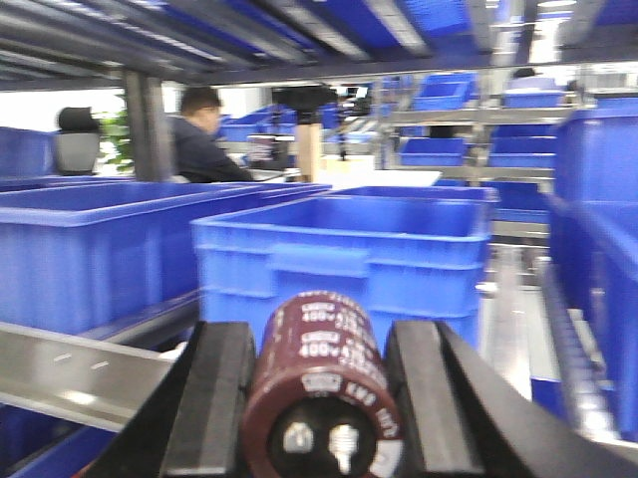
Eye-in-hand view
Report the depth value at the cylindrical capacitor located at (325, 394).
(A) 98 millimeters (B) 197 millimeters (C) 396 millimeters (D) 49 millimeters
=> (A) 98 millimeters
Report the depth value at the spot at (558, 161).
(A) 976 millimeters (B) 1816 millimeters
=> (A) 976 millimeters
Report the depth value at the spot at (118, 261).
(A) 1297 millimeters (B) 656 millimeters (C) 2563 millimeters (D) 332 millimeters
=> (B) 656 millimeters
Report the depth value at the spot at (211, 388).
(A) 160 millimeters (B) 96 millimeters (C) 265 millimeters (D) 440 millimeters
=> (B) 96 millimeters
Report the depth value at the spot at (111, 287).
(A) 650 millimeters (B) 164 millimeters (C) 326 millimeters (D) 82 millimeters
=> (A) 650 millimeters
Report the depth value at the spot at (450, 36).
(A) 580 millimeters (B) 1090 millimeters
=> (B) 1090 millimeters
